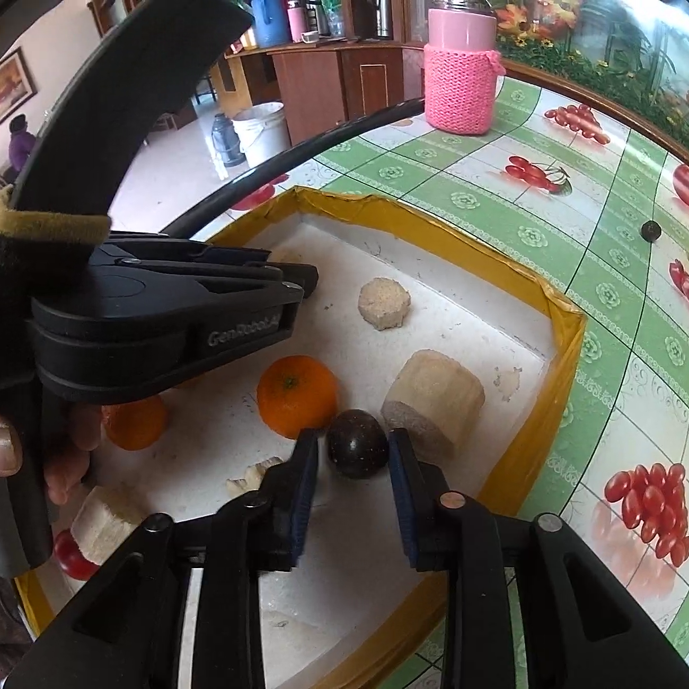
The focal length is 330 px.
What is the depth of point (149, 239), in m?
0.123
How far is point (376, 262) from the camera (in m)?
0.187
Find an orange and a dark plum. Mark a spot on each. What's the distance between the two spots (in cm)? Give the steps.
Orange: pixel (296, 395), depth ≈ 12.5 cm
Dark plum: pixel (358, 443), depth ≈ 11.4 cm
Gap across the image ≈ 2.9 cm
Depth gap = 12.5 - 11.4 = 1.1 cm
Total distance = √(gap across the image² + depth gap²) = √(2.9² + 1.1²) = 3.1 cm
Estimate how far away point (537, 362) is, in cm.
14.7
